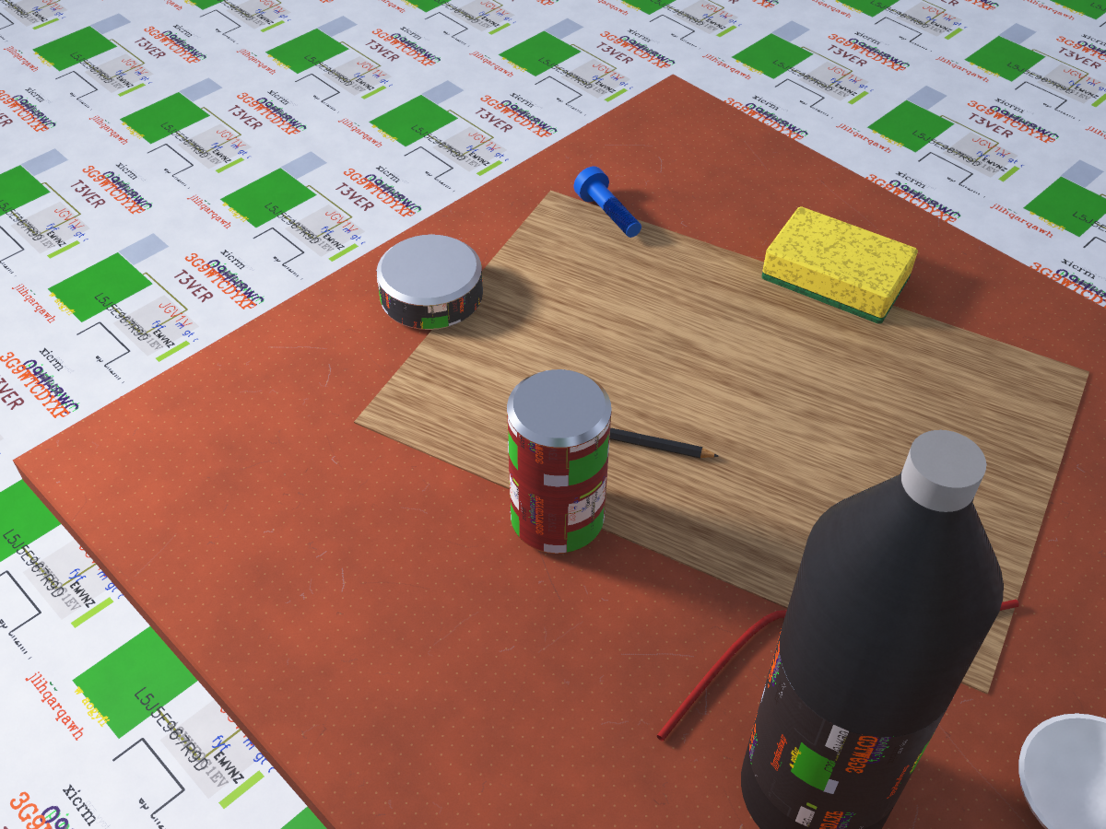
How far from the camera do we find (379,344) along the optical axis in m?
0.952

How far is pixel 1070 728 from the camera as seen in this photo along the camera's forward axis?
28.19 inches

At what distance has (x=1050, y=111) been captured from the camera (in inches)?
105.90

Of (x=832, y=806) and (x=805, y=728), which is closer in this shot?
(x=805, y=728)

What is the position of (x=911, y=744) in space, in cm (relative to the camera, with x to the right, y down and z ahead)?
(17.5, 16.1, 57.9)

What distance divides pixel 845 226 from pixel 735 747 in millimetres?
474

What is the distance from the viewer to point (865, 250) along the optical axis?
3.218 ft

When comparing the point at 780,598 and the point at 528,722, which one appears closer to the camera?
the point at 528,722

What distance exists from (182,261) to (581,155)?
4.700 ft

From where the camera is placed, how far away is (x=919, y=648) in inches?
19.90

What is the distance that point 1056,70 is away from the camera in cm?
280.1

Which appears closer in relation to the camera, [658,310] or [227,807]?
[658,310]

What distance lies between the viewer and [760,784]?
66.6cm

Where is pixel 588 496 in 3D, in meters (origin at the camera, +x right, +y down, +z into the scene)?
(0.023, 0.054, 0.775)

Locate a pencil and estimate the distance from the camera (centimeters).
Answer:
(660, 444), 87.3 centimeters

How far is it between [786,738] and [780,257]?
476mm

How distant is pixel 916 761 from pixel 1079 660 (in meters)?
0.220

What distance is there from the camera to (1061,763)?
0.716m

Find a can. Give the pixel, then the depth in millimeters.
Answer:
(558, 459), 736 millimeters
